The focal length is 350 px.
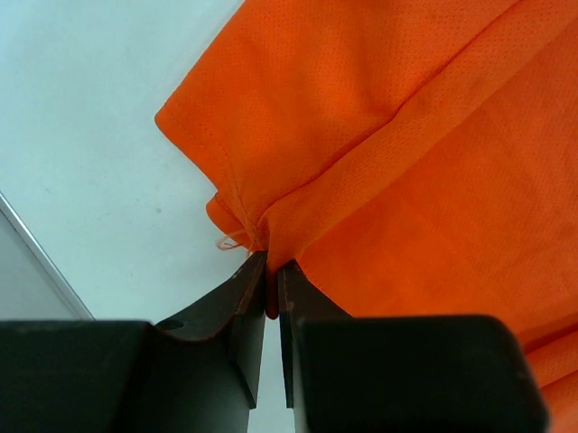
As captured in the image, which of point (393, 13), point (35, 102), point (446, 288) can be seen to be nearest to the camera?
point (393, 13)

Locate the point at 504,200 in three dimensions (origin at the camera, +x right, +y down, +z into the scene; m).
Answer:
(0.094, -0.009, 0.148)

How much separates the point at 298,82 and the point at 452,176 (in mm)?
76

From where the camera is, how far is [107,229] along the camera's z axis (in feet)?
0.70

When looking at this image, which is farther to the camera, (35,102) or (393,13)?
(35,102)

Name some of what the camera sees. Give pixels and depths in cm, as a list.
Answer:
- orange cloth (406, 162): 13.9 cm

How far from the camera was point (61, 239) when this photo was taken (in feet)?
0.74

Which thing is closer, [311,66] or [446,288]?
[311,66]

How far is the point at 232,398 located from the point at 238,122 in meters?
0.11

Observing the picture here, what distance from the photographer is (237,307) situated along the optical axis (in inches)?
3.42

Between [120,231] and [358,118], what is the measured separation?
0.15m

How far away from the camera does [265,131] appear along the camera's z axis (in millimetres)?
151

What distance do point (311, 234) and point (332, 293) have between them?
0.05m

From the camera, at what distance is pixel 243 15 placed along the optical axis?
138 mm

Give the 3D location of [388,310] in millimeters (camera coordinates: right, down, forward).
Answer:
(54, 45, 177)

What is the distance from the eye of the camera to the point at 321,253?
171mm

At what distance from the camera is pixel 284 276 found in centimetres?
11.1

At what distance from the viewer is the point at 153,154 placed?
0.18 meters
